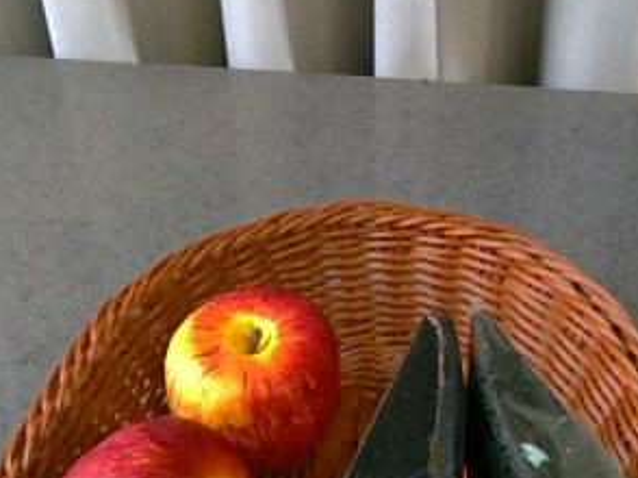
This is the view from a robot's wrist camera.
the spot at pixel (556, 111) distance from viewpoint - 62 centimeters
the spot at pixel (207, 344) to the spot at pixel (354, 48) straight line - 41 centimeters
range the spot at pixel (137, 216) to the spot at pixel (415, 411) - 48 centimeters
